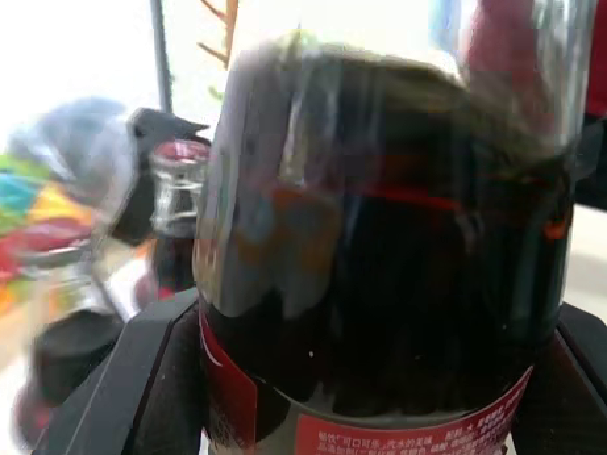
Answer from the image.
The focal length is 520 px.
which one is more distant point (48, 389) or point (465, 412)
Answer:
point (48, 389)
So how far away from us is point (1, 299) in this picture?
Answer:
~39.6 cm
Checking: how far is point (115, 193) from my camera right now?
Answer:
~46.3 cm
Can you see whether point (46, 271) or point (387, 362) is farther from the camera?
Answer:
point (46, 271)
